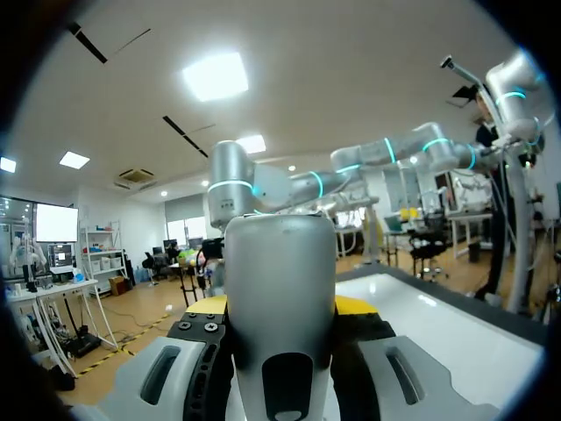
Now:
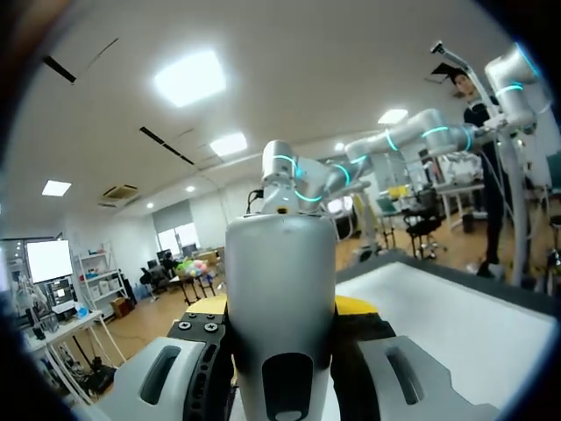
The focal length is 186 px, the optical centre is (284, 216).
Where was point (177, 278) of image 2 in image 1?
[177, 265]
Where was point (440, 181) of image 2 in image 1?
[452, 208]
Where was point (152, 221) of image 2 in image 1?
[164, 209]
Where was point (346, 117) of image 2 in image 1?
[365, 133]
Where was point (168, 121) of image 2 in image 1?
[191, 114]
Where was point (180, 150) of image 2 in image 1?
[199, 144]
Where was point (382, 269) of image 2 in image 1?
[367, 279]
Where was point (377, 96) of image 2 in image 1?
[397, 114]
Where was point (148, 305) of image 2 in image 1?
[146, 288]
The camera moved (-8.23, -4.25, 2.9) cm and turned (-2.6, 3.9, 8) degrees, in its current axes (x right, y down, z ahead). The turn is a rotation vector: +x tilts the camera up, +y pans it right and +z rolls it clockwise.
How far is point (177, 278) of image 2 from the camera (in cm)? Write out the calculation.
In image 1: (177, 265)
Lens distortion: too large to triangulate
Depth ≈ 186.4 cm
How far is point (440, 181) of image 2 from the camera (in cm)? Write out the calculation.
In image 1: (452, 208)
Lens distortion: too large to triangulate
Depth ≈ 385.5 cm
